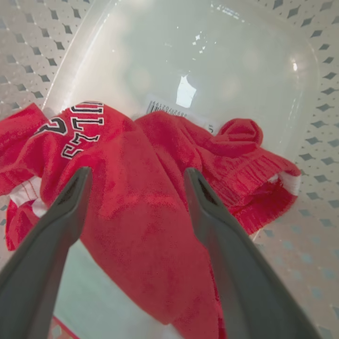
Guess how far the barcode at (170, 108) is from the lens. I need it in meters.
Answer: About 0.186 m
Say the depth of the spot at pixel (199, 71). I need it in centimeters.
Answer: About 18.3 cm
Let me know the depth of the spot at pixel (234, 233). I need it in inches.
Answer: About 3.0 in
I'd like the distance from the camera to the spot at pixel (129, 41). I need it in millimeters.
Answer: About 171 mm
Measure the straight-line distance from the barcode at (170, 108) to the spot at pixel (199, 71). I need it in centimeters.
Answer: About 3.6 cm
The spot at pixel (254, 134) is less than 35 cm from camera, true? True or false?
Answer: True
